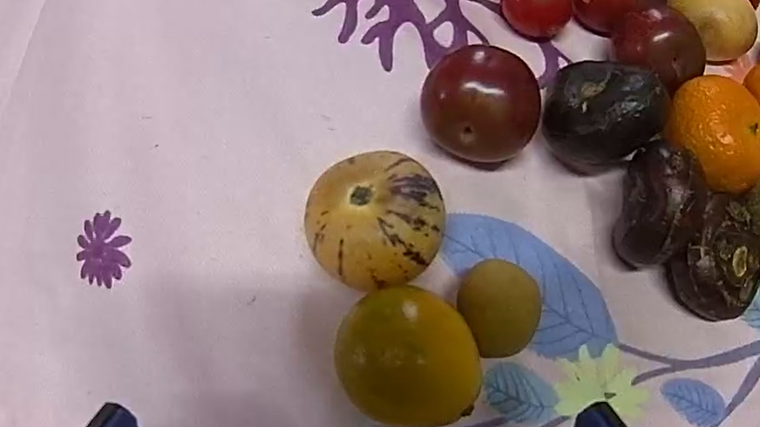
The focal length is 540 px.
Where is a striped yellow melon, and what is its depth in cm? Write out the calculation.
Position in the image: (375, 218)
Opposite edges: (305, 233), (445, 206)
Size in pixels = sqrt((445 - 305)^2 + (233 - 206)^2) = 143 px
Physical size: about 4.1 cm
Depth = focal length * physical size / size in pixels = 540 * 4.1 / 143 = 15.5 cm
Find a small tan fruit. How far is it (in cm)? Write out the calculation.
Position in the image: (498, 308)
Opposite edges: (479, 262), (525, 348)
Size in pixels = sqrt((525 - 479)^2 + (348 - 262)^2) = 98 px
Physical size: about 2.9 cm
Depth = focal length * physical size / size in pixels = 540 * 2.9 / 98 = 16.0 cm
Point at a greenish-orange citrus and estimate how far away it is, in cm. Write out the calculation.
Position in the image: (405, 355)
Opposite edges: (335, 367), (477, 349)
Size in pixels = sqrt((477 - 335)^2 + (367 - 349)^2) = 143 px
Physical size: about 3.8 cm
Depth = focal length * physical size / size in pixels = 540 * 3.8 / 143 = 14.3 cm
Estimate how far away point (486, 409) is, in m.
0.159
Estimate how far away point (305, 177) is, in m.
0.186
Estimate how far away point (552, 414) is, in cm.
15.7
